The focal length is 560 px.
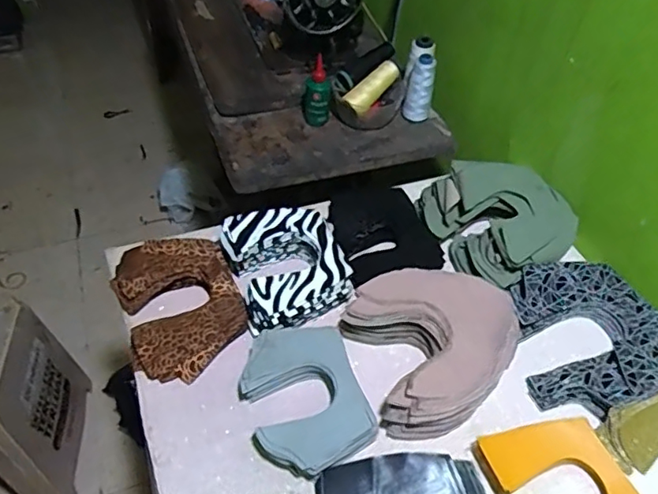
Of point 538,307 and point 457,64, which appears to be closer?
point 538,307

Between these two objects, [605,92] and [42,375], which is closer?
[605,92]

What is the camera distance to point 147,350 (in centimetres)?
63.0

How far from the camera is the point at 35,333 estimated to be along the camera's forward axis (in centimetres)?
110.3

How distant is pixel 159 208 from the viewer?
1.735 m

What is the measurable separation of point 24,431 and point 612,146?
1.081 metres

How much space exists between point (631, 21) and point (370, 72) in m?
0.412

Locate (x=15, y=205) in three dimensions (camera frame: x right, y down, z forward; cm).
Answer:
(-97.1, -12.8, 173.2)

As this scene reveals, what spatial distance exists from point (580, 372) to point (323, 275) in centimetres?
31.2

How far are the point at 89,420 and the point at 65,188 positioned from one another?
852 millimetres

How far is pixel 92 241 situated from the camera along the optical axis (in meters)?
1.693

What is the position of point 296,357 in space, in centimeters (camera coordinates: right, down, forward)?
(-3.5, 12.0, 60.6)

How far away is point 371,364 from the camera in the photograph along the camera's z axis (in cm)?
65.6

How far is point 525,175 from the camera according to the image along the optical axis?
0.778 meters

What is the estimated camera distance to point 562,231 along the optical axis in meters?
0.720

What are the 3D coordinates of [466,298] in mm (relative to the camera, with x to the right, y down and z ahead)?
(160, 60, 648)

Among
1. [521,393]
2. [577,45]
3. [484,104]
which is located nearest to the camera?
[521,393]

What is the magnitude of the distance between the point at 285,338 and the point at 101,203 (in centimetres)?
135.2

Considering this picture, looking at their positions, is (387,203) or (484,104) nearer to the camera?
(387,203)

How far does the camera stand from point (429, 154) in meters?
0.939

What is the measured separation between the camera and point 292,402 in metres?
0.620

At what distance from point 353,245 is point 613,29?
0.405m

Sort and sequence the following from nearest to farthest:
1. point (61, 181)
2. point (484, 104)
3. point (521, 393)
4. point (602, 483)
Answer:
point (602, 483) → point (521, 393) → point (484, 104) → point (61, 181)
